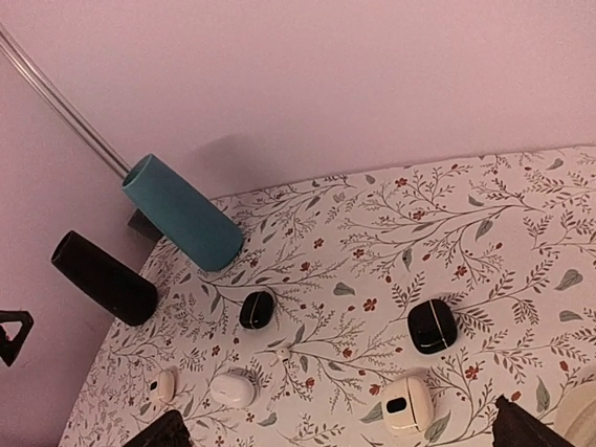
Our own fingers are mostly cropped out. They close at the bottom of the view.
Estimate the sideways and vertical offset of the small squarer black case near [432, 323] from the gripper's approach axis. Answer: Go 8.8 centimeters right and 11.2 centimeters down.
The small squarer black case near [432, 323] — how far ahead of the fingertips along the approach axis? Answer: About 19.7 centimeters along the axis.
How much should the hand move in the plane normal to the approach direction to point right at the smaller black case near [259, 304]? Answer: You'd move 10.0 centimeters left and 17.0 centimeters down.
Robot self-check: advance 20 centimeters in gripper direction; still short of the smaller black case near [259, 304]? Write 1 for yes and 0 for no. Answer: 1
